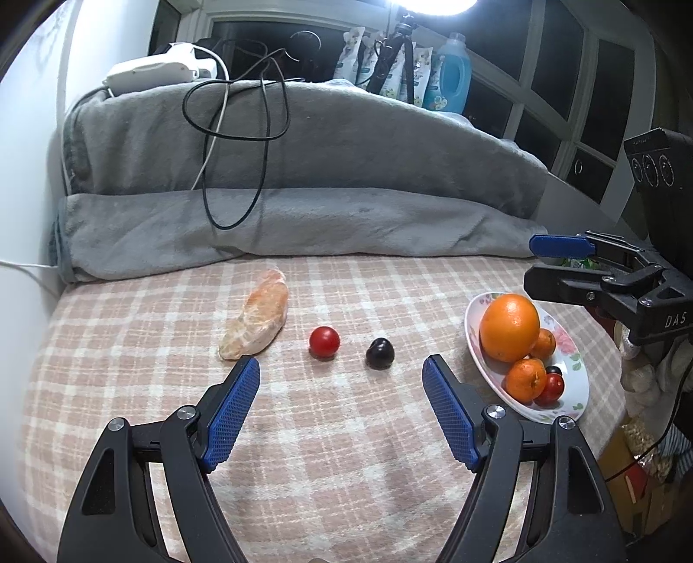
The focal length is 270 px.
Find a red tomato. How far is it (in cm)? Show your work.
Pixel: (324, 341)
Edge pixels: (323, 360), (325, 326)
Span in pixels = √((325 - 323)² + (360 - 326)²) = 34 px
Physical span ≈ 2.8 cm
Depth = focal length × physical span / span in pixels = 270 × 2.8 / 34 = 22.2 cm
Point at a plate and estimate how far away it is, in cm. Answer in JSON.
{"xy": [472, 333], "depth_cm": 22.7}
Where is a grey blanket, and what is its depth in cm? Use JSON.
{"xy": [303, 181], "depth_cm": 30.9}
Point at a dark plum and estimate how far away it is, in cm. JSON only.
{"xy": [380, 353], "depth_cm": 21.0}
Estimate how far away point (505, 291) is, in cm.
34.7
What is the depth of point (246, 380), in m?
0.101
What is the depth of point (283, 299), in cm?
22.5
